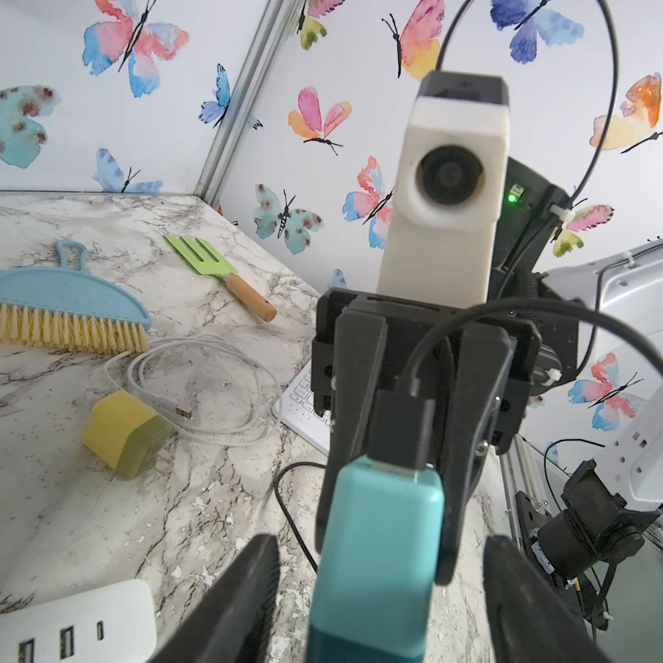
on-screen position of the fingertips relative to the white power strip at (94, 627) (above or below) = above
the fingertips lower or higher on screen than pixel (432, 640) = higher
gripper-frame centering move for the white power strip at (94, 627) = left 14.2 cm; down 11.6 cm
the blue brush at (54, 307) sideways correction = left 28.7 cm
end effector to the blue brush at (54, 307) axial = 24.4 cm
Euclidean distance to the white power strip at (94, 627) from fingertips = 18.8 cm
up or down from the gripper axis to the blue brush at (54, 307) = down
